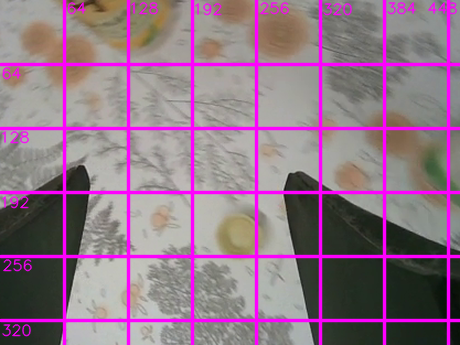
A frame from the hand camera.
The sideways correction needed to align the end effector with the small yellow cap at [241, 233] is 36 mm right.
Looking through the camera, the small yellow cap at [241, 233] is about 300 mm away.
